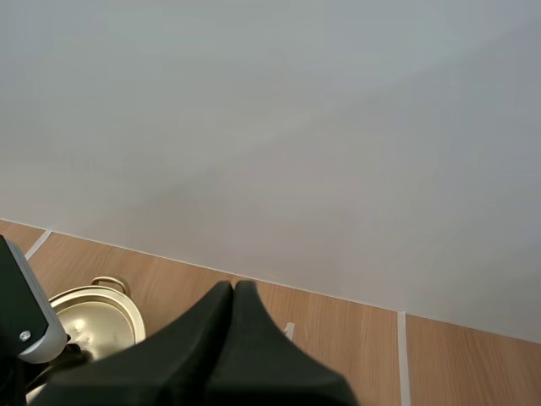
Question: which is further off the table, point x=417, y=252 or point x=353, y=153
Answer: Point x=353, y=153 is higher.

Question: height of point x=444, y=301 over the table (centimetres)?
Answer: It's 5.2 centimeters up.

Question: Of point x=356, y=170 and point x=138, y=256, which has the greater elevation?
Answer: Point x=356, y=170 is higher.

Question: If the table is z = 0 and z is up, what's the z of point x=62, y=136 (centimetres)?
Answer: It's 22.4 centimeters up.

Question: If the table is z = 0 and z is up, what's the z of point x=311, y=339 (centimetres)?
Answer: Its height is 0.0 centimeters.

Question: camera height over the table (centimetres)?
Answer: The camera is at 47.0 centimeters.

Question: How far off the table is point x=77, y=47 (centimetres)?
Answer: It's 33.9 centimeters up.

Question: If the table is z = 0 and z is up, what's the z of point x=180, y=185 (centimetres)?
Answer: Its height is 18.0 centimeters.

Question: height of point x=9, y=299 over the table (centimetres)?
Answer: Its height is 25.6 centimeters.

